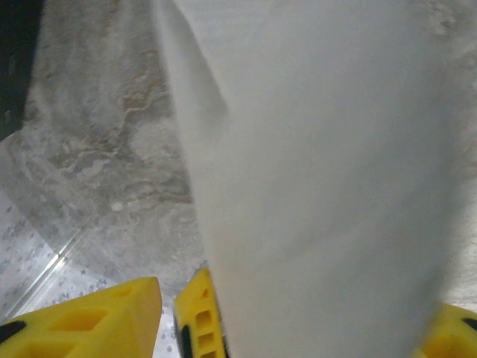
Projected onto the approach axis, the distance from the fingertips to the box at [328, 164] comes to 8.4 cm.
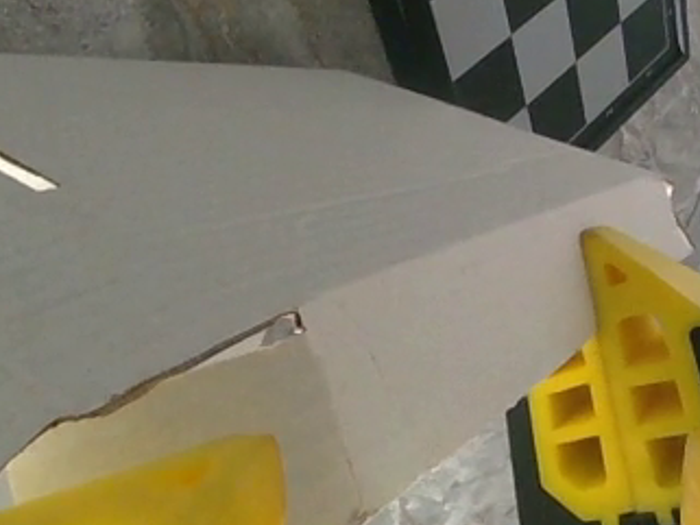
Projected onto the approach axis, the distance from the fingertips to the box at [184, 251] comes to 4.8 cm.
